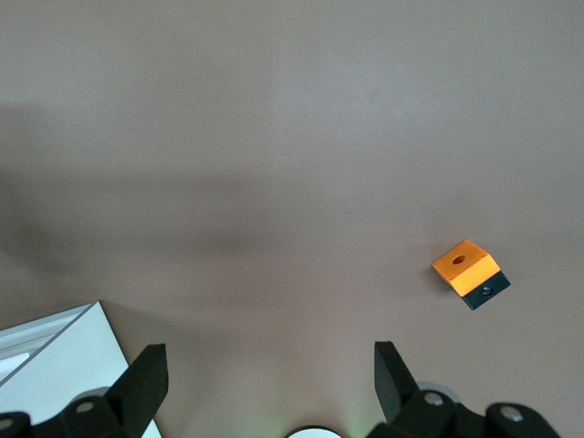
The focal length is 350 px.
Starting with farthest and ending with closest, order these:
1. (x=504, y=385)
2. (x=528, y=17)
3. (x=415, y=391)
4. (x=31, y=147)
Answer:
(x=504, y=385), (x=31, y=147), (x=528, y=17), (x=415, y=391)

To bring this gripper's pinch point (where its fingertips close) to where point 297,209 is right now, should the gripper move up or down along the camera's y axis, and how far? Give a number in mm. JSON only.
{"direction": "up", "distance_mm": 78}

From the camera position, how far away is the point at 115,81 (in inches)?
20.95

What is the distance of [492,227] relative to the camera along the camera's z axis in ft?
1.92

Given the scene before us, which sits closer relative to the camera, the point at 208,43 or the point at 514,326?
the point at 208,43

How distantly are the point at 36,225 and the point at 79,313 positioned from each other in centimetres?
16.4

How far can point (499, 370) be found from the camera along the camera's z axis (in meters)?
0.66

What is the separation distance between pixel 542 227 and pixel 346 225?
0.33 metres

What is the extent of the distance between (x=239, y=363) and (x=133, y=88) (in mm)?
503

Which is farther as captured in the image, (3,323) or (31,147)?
(3,323)

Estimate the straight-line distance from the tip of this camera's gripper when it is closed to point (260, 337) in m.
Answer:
0.50

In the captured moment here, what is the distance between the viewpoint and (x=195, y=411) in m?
0.68

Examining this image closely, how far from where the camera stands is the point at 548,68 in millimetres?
524

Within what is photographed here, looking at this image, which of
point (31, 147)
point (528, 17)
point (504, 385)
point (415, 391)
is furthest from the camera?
point (504, 385)

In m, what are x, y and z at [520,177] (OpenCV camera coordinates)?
(0.366, -0.069, 0.565)

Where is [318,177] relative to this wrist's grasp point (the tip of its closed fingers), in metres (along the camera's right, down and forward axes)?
(0.050, -0.129, 0.404)

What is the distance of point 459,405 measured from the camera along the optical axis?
107 millimetres

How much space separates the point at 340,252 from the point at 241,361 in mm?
279

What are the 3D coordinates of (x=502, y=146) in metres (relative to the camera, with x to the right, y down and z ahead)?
(0.329, -0.117, 0.553)

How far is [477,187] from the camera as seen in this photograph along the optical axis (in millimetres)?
570

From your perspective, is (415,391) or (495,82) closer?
(415,391)

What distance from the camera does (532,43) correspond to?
20.31 inches

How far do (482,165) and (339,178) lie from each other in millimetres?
228

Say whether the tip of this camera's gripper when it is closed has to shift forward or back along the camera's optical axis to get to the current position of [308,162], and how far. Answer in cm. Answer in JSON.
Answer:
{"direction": "forward", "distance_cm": 39.9}

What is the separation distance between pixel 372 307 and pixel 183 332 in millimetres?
343

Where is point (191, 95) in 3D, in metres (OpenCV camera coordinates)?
(-0.157, -0.191, 0.537)

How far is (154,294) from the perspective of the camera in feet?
2.03
